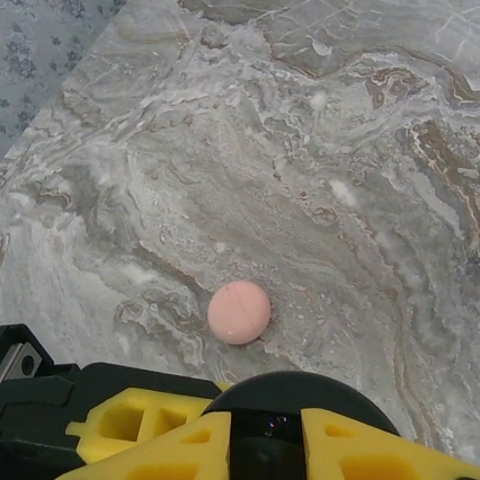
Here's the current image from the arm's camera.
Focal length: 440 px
(1) The glossy black dome and the round disc: which is further from the camera?
Solution: the round disc
